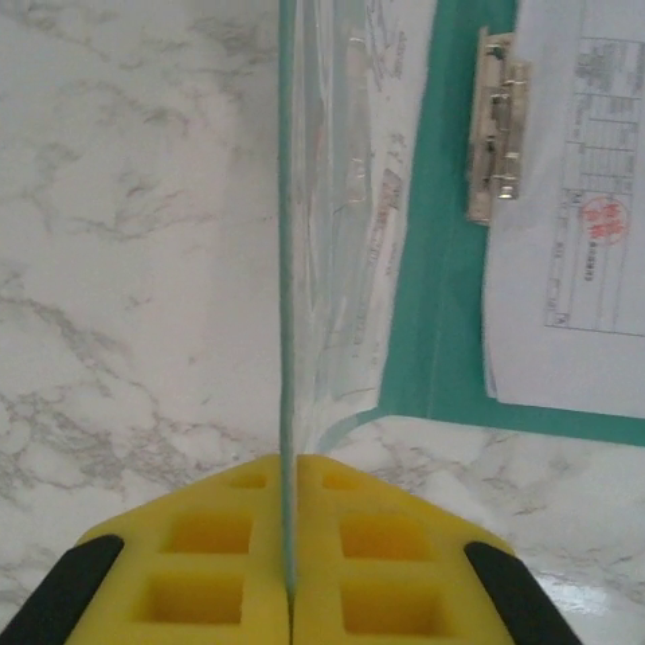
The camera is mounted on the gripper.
Q1. How wide must the gripper open to fit around the metal clip?
A1. Edge to edge, the metal clip spans 1.0 inches.

Q2. Estimate the physical length of the metal clip from the picture.
A2. At its longest, the metal clip measures roughly 3.8 inches.

Q3. Depth of the metal clip from the viewer?
A3. The metal clip has a depth from the camera of 10.4 inches.

